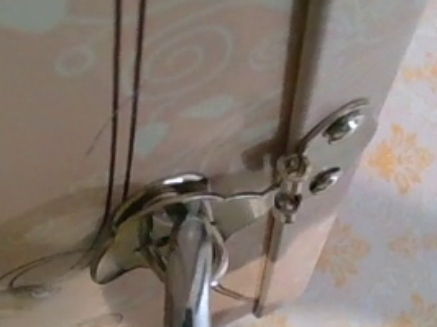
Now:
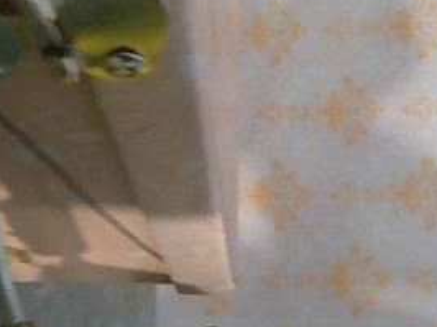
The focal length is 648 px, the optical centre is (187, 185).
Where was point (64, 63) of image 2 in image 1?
moved
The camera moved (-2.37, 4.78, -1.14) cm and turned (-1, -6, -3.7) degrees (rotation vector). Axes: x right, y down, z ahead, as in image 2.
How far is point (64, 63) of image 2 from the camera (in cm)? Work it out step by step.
In image 1: it moved, so can't triangulate
Depth ≈ 7.2 cm
